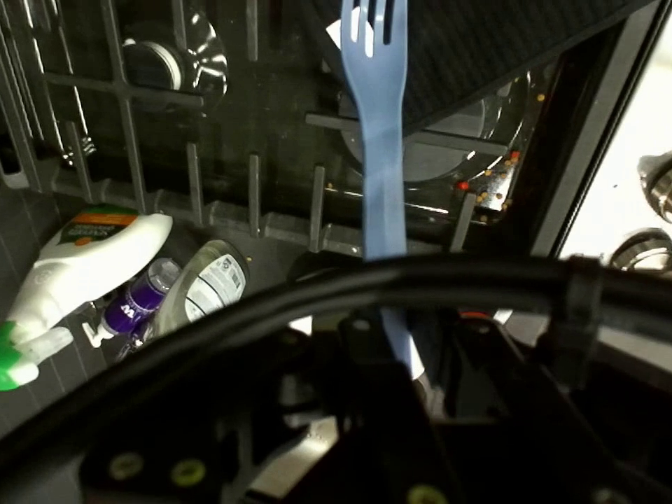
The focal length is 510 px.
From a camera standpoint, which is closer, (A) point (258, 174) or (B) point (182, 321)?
(A) point (258, 174)

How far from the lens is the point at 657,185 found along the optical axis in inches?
15.26

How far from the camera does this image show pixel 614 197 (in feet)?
1.332

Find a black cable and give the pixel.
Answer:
[482,280]

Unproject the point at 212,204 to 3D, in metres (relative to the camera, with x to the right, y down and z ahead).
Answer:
(-0.119, -0.046, 0.488)

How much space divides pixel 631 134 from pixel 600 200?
0.179ft

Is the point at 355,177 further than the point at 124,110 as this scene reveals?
Yes

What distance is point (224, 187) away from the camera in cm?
51.4

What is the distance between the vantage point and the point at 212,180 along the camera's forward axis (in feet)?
1.702

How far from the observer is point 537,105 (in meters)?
0.411

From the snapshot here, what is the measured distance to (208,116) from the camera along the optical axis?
48.6 cm

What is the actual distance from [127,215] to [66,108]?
0.126 meters

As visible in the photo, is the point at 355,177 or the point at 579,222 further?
the point at 355,177

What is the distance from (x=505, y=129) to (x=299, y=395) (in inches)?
14.25

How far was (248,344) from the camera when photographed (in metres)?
0.115

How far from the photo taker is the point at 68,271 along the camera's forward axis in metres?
0.492

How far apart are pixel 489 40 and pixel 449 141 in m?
0.074

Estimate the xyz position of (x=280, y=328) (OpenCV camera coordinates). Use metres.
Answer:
(-0.013, 0.018, 0.117)
